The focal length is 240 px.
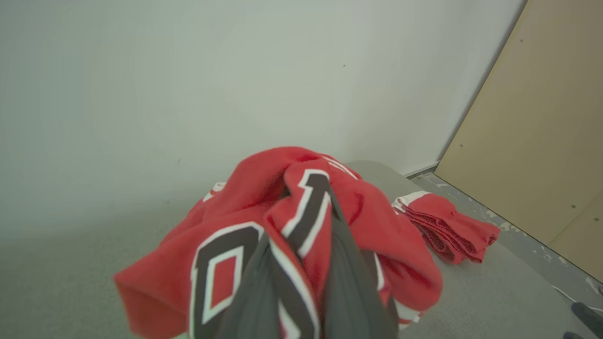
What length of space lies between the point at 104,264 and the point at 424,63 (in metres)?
0.900

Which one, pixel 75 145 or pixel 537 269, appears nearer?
pixel 75 145

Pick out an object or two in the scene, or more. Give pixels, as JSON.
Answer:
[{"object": "bunched garment", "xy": [254, 187]}]

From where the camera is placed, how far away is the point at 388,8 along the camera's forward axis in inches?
21.88

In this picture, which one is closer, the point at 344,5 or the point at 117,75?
the point at 117,75

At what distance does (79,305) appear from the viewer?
0.219 meters

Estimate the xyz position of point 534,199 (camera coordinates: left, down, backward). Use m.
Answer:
(-0.996, 0.128, -0.951)

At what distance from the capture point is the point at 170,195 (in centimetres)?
49.2

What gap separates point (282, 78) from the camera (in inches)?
19.76

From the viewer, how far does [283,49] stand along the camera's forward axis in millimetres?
471

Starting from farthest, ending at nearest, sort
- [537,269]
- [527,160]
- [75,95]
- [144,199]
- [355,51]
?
[527,160] → [537,269] → [355,51] → [144,199] → [75,95]

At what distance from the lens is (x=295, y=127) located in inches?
23.13

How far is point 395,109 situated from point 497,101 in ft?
1.949

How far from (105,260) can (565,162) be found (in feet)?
4.577

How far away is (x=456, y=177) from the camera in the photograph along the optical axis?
119.1 centimetres

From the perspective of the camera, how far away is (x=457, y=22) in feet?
2.377

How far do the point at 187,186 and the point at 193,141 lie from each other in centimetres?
10.7

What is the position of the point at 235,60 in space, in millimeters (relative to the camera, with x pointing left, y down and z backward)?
(119, -198, -430)
